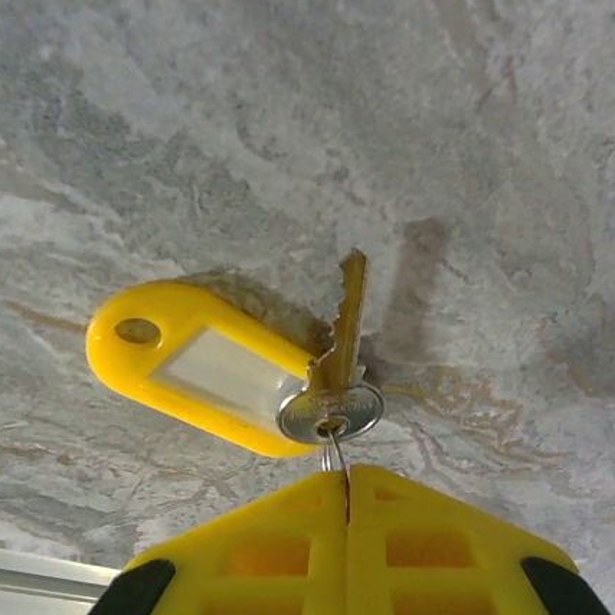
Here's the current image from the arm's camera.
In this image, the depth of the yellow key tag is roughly 81 mm.
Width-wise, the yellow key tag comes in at 34 mm.
